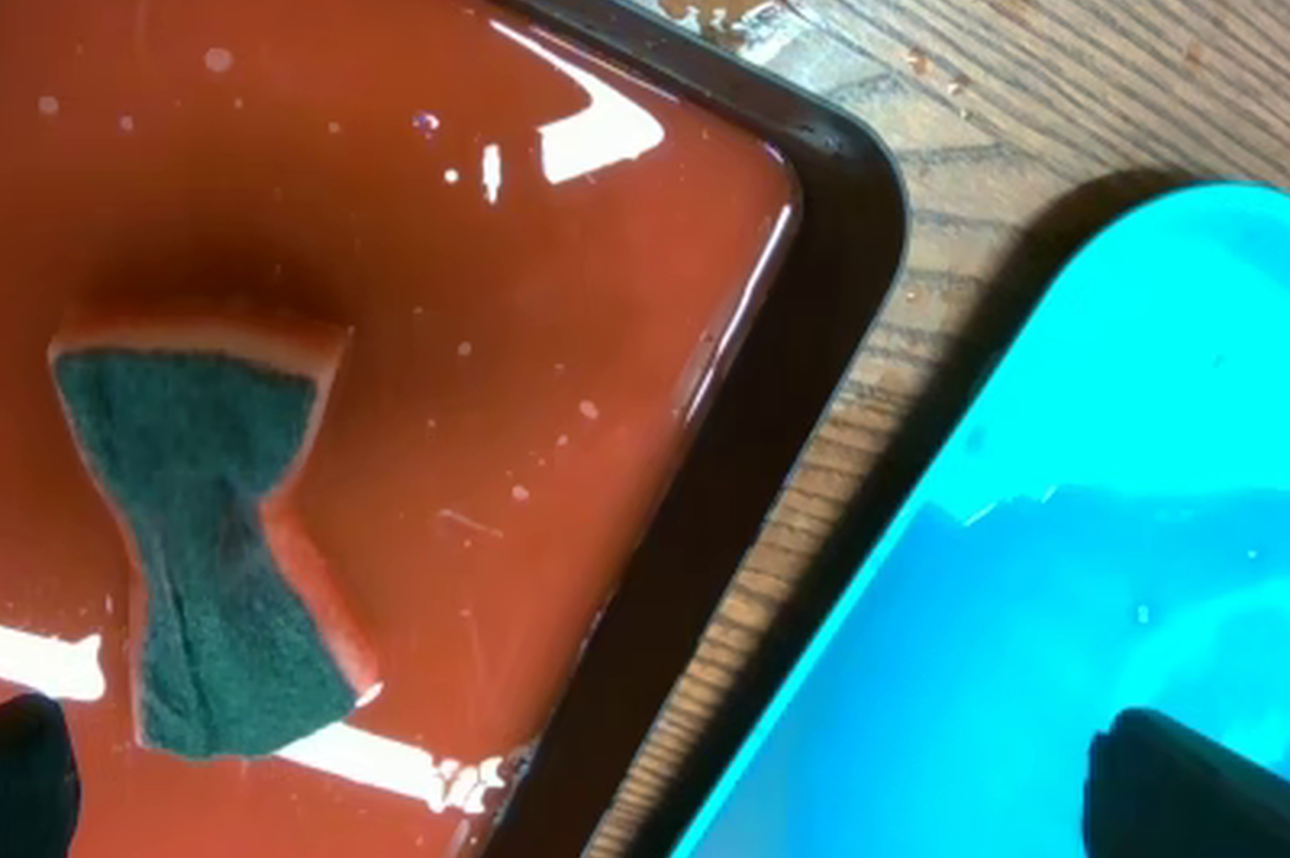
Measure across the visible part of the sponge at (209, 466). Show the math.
Real size: about 9.2 cm
Edges: (196, 312), (235, 752)
Size in the image = sqrt((235 - 196)^2 + (752 - 312)^2) = 442 px
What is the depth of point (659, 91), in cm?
21.9
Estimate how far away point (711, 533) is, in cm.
23.0
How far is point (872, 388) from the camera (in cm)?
25.7
